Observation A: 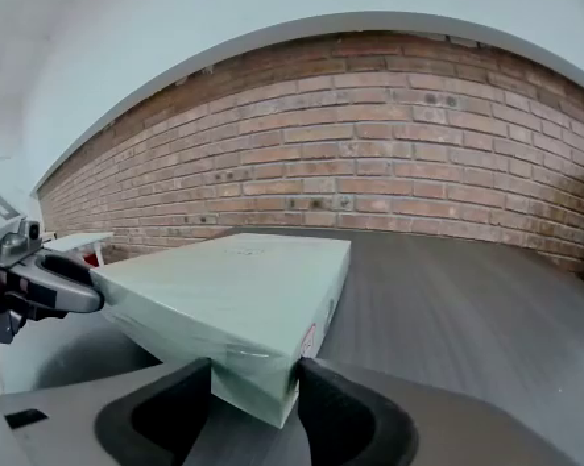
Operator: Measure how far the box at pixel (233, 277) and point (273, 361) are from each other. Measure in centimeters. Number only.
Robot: 7.2
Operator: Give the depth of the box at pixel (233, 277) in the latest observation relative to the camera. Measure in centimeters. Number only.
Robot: 13.6
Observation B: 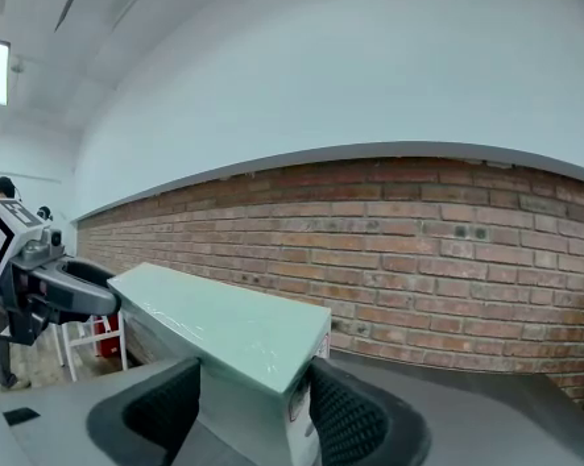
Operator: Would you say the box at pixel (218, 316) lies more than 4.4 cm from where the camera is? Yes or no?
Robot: yes
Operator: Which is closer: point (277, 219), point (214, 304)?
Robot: point (214, 304)
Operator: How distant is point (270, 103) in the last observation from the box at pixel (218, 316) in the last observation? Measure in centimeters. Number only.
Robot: 82.2
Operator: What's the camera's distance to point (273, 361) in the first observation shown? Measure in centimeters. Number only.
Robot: 7.8
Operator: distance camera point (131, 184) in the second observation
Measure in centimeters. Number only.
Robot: 111.7
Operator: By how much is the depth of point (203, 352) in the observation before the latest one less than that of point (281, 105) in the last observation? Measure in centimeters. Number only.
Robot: 60.2
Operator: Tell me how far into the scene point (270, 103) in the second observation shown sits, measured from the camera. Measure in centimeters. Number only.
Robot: 71.1
